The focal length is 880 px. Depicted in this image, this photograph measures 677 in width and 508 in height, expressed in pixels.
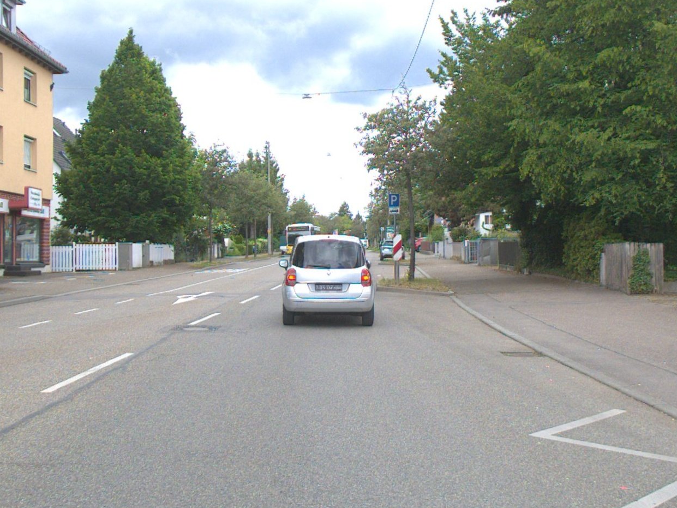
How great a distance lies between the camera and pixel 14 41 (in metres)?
35.0

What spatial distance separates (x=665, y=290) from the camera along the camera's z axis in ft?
70.5

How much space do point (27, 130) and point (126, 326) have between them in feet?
79.7

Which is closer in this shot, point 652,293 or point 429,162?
point 652,293

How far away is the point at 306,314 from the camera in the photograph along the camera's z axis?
15046 millimetres

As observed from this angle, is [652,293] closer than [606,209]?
Yes

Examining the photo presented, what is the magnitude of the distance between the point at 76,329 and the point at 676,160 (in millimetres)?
15062

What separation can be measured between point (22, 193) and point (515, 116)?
2149 cm

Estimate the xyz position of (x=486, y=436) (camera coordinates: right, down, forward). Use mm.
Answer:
(1183, 1382, 7058)

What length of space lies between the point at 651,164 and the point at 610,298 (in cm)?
377

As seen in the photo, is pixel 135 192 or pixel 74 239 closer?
pixel 135 192

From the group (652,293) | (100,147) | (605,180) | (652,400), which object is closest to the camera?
(652,400)

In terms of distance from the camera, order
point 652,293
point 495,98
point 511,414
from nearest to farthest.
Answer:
point 511,414, point 652,293, point 495,98

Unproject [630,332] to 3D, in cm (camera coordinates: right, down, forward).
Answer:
(469, 119, 1423)

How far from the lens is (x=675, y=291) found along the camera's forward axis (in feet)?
74.8

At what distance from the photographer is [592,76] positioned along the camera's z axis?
23962 mm

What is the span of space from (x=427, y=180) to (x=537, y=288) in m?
5.56

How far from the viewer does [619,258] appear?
880 inches

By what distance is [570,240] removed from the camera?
2636cm

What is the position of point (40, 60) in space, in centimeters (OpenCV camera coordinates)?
(-1304, -806, 3820)

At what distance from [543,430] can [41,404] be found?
15.4 ft

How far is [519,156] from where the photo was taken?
2890 centimetres

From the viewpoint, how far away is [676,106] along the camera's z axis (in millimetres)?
22172
